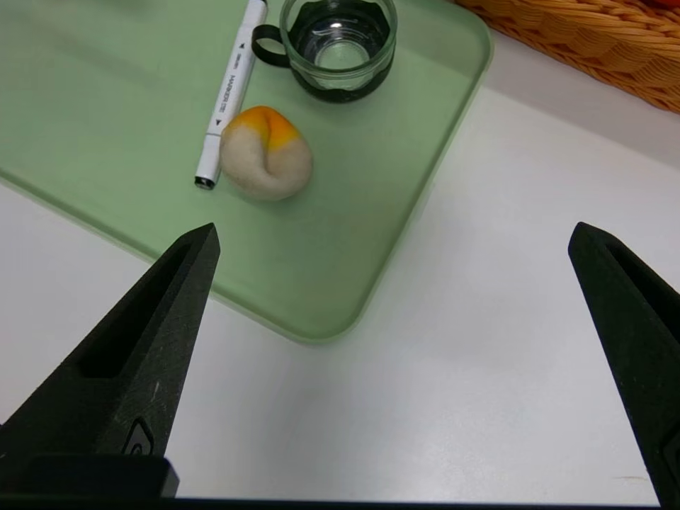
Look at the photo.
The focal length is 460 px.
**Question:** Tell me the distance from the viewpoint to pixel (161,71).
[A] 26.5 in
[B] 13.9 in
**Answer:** [B]

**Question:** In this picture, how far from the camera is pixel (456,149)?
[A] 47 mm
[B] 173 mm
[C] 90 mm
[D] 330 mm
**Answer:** [D]

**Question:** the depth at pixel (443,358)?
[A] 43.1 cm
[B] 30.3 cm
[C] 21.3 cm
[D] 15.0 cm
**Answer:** [B]

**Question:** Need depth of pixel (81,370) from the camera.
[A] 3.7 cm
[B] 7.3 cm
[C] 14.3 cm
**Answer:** [B]

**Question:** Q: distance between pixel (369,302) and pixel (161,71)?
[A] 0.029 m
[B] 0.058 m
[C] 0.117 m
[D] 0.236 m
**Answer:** [D]

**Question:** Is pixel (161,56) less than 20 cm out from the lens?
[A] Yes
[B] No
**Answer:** [B]

